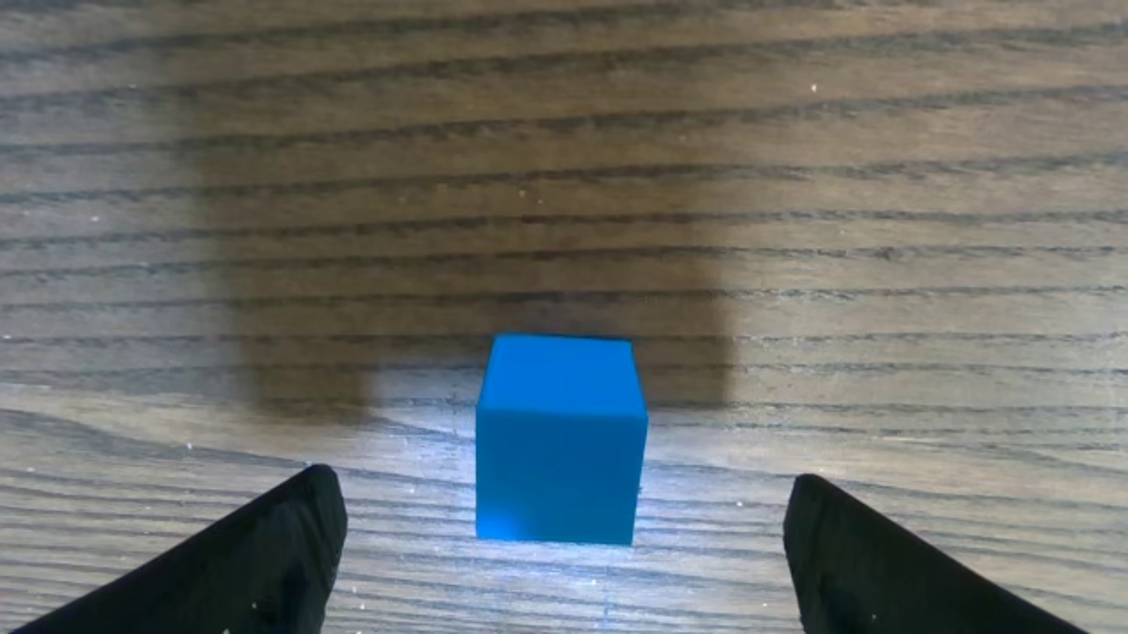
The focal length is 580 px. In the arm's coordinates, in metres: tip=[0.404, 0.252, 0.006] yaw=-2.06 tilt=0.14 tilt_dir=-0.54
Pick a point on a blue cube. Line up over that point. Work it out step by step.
Blue cube: at (561, 442)
Going straight down, the gripper lands at: (563, 500)
Offset right in the picture ≈ 0.000 m
Offset up in the picture ≈ 0.016 m
Picture right, in the arm's axes = (cos(yaw), sin(yaw)) = (cos(-2.06), sin(-2.06)) = (-0.470, -0.883)
Picture up, in the arm's axes = (-sin(yaw), cos(yaw)) = (0.883, -0.470)
Move = offset right * picture right + offset up * picture up = 0.000 * (-0.470, -0.883) + 0.016 * (0.883, -0.470) = (0.014, -0.008) m
Goal = tip + move = (0.404, 0.252) + (0.014, -0.008) = (0.418, 0.244) m
Distance to move = sqrt(0.014^2 + (-0.008)^2) = 0.016 m
Lined up to begin with (within 0.02 m)? 0.016 < 0.02, so yes
